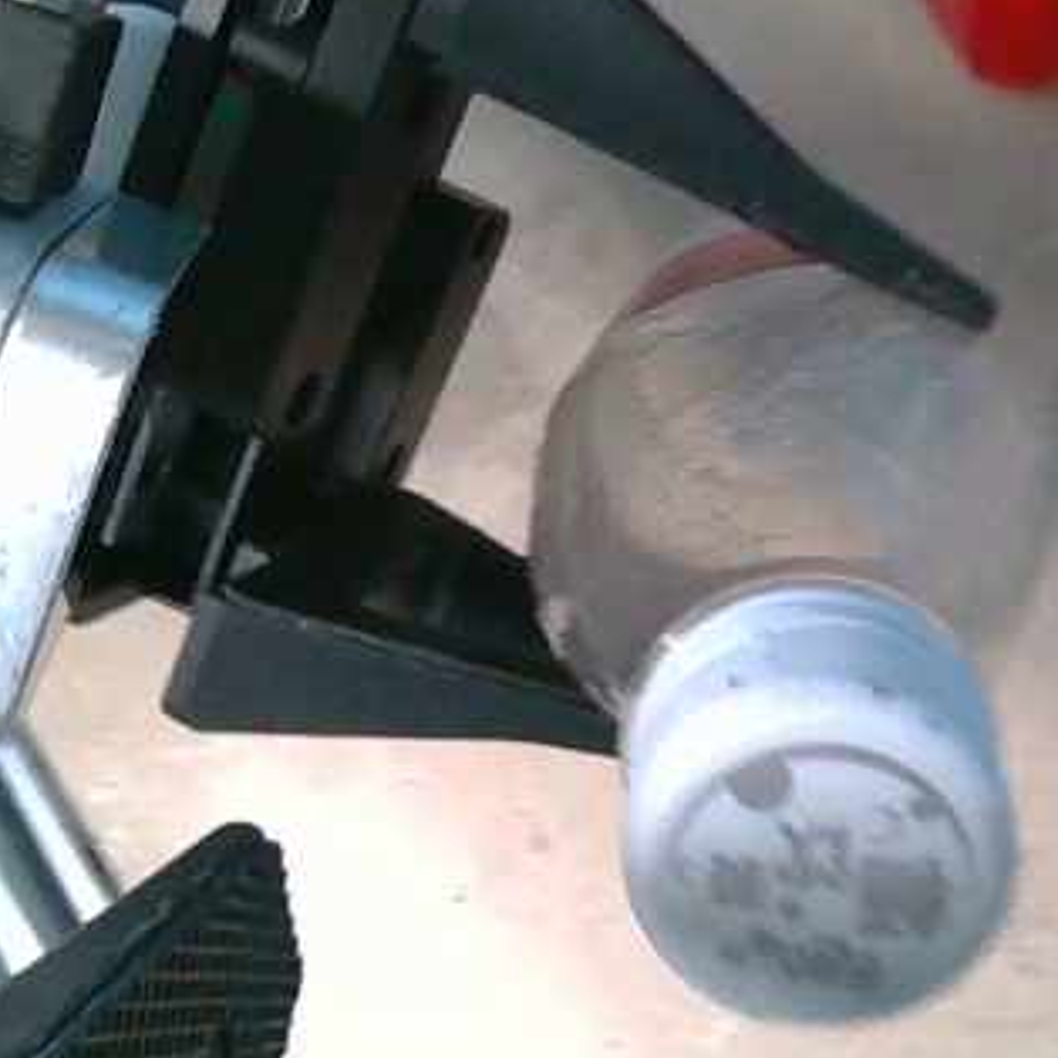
The white cap is approximately 28 mm in width.
